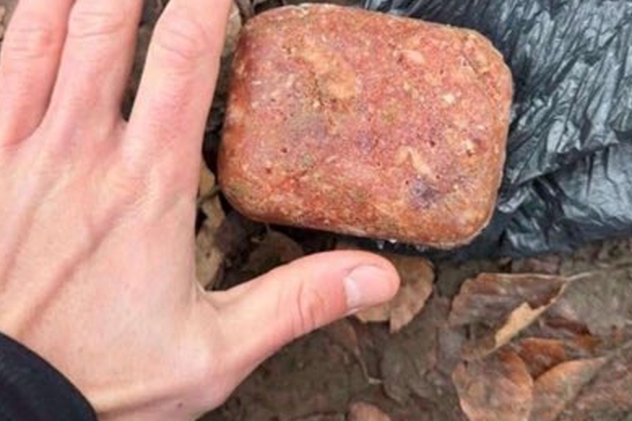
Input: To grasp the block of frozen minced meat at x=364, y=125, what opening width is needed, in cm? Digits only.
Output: 8.2
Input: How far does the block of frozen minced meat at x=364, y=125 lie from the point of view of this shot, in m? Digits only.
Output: 0.410
